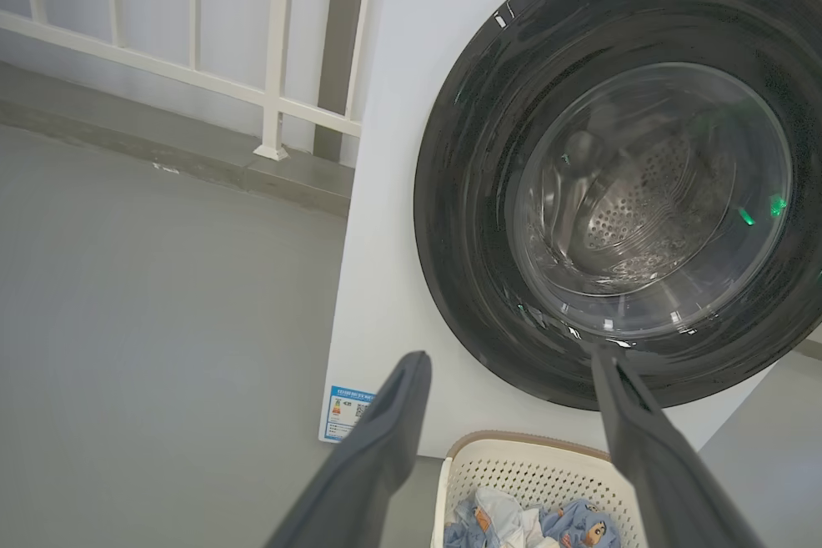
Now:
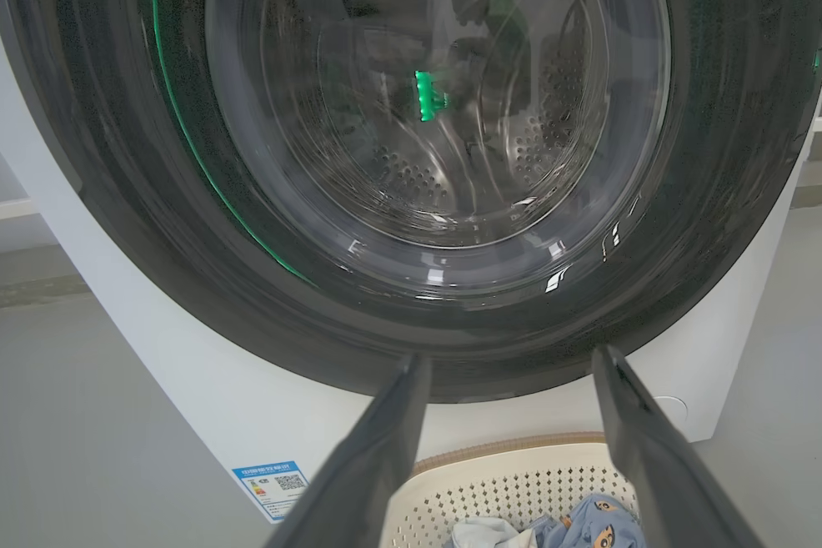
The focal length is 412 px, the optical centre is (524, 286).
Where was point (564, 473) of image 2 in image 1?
[564, 474]
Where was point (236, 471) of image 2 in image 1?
[333, 388]
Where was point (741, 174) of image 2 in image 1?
[783, 325]
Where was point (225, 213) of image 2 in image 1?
[489, 220]
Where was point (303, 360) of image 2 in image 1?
[470, 330]
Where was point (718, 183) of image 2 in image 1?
[768, 325]
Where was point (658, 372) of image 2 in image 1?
hidden
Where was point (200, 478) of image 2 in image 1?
[243, 379]
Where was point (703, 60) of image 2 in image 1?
[793, 256]
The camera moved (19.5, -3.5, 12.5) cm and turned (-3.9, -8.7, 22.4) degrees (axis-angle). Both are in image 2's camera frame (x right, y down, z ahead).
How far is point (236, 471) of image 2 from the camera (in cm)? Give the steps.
In image 1: (333, 388)
Lens distortion: small
With the camera's turn undone = (333, 388) rotated by (3.9, 8.7, -22.4) degrees = (449, 404)
Disparity in x = 449 - 236 = 213 px
Pixels from centre = 449 - 524 = -75 px
Depth = (focal length * move right - pixels from centre * move ahead) / disparity = (412 * 19.5 - (-75) * 12.5) / 213 = (8034 - (-937.5)) / 213 = 8971.5 / 213 = 42.1 cm
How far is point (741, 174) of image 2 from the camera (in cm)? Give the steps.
In image 1: (783, 325)
Lens distortion: small
With the camera's turn undone = (783, 325) rotated by (3.9, 8.7, -22.4) degrees = (869, 173)
Disparity in x = 869 - 741 = 128 px
Pixels from centre = 869 - 524 = 345 px
Depth = (focal length * move right - pixels from centre * move ahead) / disparity = (412 * 19.5 - 345 * 12.5) / 128 = (8034 - 4312.5) / 128 = 3721.5 / 128 = 29.1 cm
